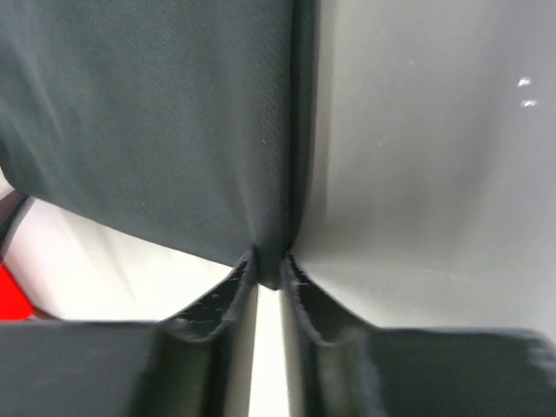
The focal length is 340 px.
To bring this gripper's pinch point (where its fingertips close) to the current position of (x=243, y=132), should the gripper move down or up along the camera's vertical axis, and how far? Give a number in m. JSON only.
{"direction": "up", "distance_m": 0.048}

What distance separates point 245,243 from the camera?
151 mm

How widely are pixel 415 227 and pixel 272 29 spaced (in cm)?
7.6

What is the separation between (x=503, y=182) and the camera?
3.56 inches

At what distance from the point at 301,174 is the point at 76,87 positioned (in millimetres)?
120

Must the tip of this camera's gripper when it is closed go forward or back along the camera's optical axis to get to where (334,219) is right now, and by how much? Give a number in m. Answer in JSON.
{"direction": "back", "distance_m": 0.023}

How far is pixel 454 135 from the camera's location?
9.1cm

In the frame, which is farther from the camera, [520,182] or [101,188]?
[101,188]

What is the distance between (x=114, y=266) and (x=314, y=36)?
22.5 centimetres

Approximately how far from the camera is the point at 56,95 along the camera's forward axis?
0.171 metres

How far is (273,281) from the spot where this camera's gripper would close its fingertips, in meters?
0.011

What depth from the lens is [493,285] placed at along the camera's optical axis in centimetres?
10.6

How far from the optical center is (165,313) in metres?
0.245

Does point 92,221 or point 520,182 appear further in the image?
point 92,221

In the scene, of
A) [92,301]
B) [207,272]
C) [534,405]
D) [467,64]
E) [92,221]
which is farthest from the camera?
[92,301]

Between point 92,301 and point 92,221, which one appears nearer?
point 92,221

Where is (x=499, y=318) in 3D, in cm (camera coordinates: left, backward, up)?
(-7.3, -11.0, -3.5)

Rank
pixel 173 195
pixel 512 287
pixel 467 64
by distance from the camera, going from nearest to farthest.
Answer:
1. pixel 467 64
2. pixel 512 287
3. pixel 173 195

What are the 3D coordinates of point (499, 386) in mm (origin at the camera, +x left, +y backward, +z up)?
(-20, -30, -16)

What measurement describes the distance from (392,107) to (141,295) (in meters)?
0.227

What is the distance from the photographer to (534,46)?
0.074m

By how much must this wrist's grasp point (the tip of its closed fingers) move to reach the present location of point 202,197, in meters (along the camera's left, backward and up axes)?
(0.030, -0.003, 0.026)

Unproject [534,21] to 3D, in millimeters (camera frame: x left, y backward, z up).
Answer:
(-55, -73, 41)

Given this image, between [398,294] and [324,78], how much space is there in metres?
0.082

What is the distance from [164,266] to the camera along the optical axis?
212 mm

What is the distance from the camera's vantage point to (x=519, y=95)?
0.262 feet
